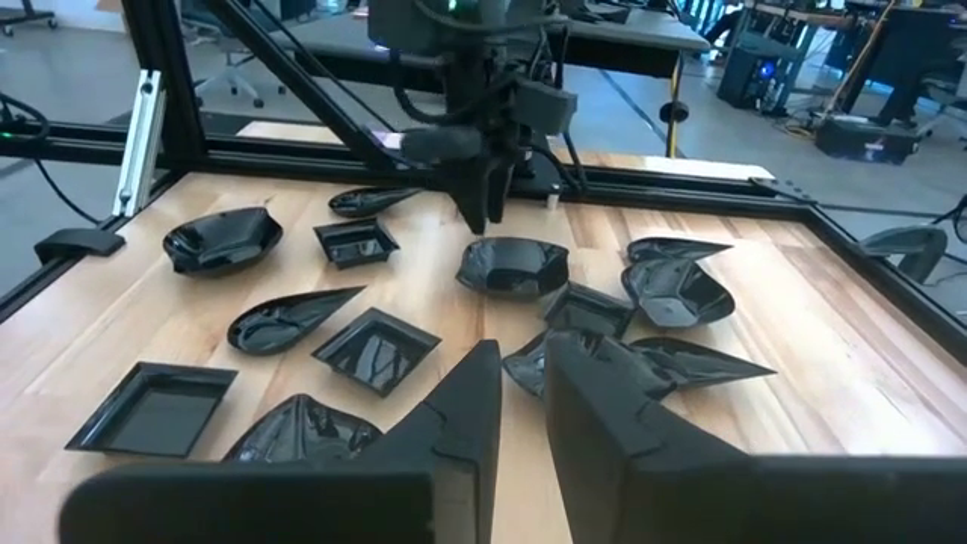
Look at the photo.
**Question:** Sanity check: how long is the glossy black teardrop plate near [280, 322] really?
**Answer:** Roughly 8.9cm

**Question:** Estimate the distance from the camera to the square plate near [148, 420].
**Answer:** Roughly 27.4cm

**Question:** Next, the distance between the square plate near [148, 420] and the glossy black teardrop plate near [280, 322].
**Answer:** Roughly 9.8cm

